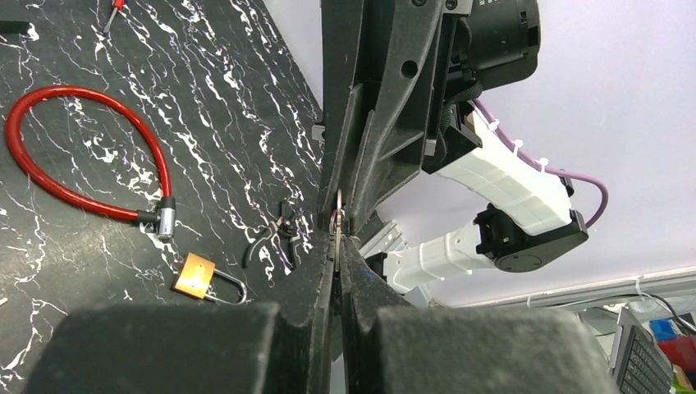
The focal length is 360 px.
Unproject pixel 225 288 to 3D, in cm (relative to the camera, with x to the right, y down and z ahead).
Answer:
(-18.3, 13.9, 55.8)

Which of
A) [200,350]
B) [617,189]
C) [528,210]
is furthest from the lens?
[617,189]

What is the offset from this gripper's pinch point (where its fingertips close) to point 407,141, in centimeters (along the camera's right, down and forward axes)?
(3.7, -4.9, 3.7)

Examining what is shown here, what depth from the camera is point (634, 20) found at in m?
0.575

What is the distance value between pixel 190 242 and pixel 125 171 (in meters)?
0.139

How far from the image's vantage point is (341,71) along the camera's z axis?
0.171 m

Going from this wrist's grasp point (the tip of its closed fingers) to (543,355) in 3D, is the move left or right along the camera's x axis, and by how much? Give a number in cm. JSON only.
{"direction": "right", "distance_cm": 2.0}

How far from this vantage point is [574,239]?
1.371 feet

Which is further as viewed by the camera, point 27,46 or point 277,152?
point 277,152

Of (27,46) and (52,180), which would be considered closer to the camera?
(52,180)

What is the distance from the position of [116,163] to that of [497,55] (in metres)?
0.504

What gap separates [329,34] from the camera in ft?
0.567

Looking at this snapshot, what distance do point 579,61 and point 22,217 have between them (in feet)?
2.856

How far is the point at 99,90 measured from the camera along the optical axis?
520 millimetres

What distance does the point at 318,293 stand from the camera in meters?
0.087

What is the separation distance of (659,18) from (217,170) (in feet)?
2.510

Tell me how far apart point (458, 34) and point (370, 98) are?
0.104 meters

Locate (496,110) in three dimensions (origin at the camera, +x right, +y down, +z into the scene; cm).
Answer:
(31.8, -18.5, 72.7)

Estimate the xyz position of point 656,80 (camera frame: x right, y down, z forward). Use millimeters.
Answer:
(525, -200, 585)

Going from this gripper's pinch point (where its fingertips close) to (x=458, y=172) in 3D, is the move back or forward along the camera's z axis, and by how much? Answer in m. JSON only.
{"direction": "forward", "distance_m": 0.196}

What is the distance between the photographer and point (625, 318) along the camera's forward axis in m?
0.680

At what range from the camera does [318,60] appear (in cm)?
90.2

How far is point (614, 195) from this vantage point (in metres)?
0.675

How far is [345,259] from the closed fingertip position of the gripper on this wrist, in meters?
0.037

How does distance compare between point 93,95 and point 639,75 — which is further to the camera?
point 639,75

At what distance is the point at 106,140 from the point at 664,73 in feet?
2.886

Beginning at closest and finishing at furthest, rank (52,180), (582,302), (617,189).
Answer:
(52,180) → (617,189) → (582,302)
